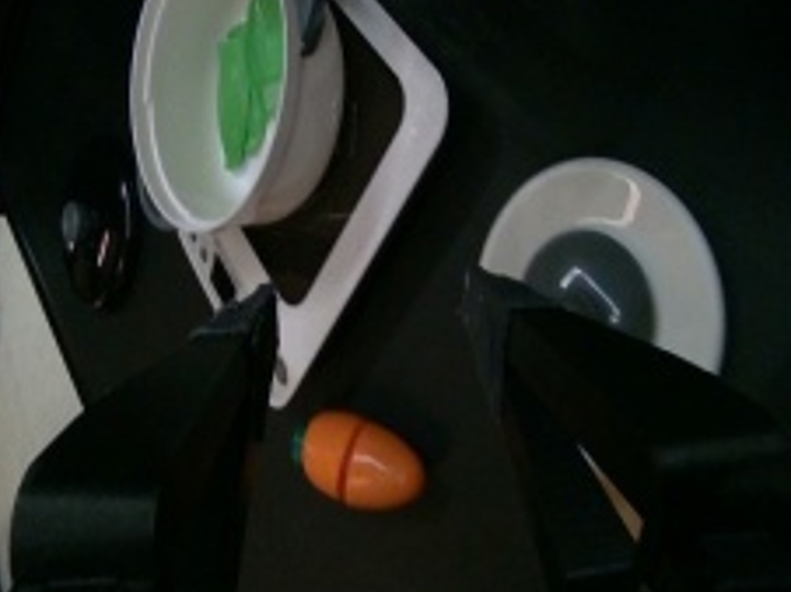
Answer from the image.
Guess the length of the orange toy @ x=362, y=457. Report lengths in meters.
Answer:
0.067 m, roughly.
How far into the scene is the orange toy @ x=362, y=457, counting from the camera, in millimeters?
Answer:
Depth: 275 mm.
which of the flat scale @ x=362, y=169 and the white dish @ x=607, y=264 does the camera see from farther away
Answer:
Farther: the flat scale
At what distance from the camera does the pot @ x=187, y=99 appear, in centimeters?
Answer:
Approximately 31.9 cm.
